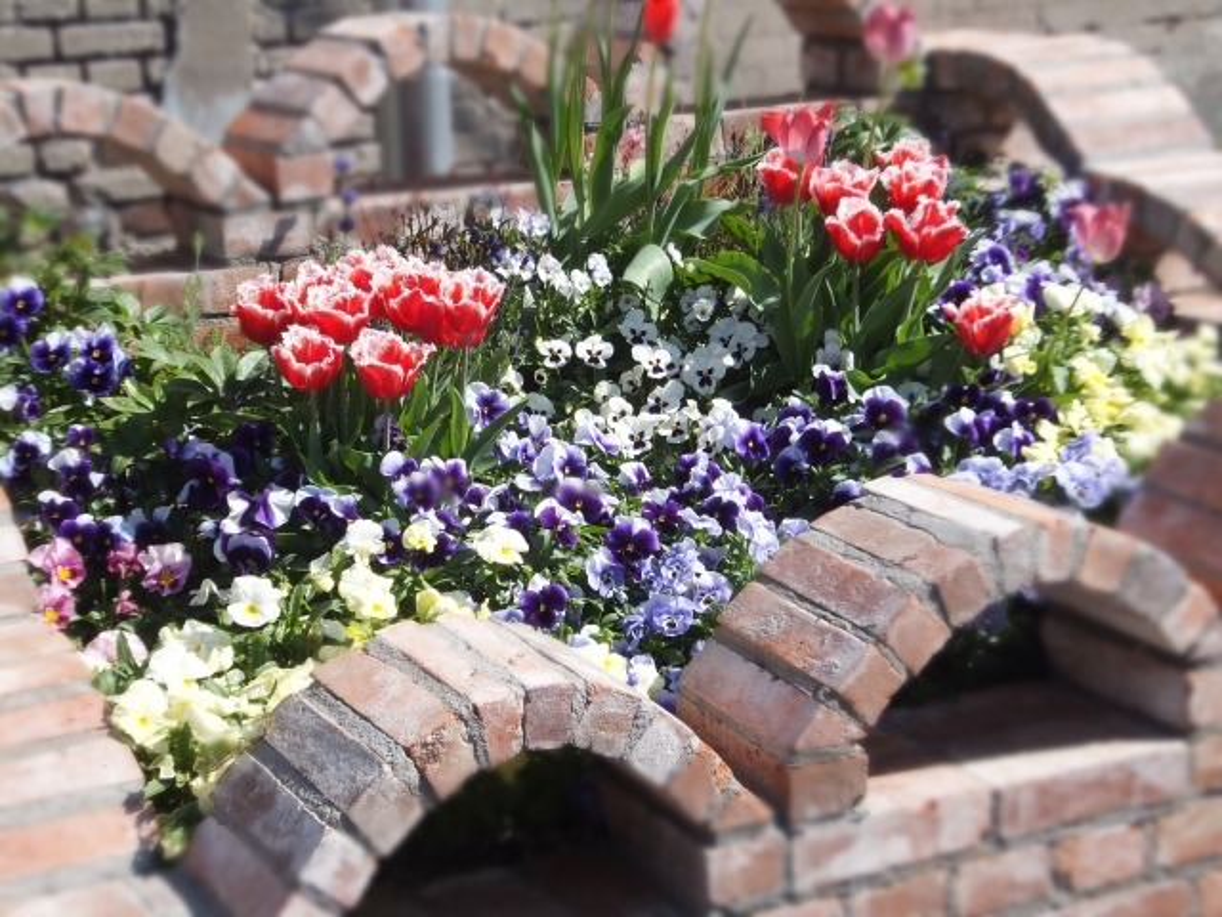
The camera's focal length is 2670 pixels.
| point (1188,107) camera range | 83.2 inches. |
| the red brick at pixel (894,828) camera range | 95.5 inches. |
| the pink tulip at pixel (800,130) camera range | 100.8 inches. |
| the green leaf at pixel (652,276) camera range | 121.7 inches. |
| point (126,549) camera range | 107.8 inches. |
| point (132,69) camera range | 81.0 inches. |
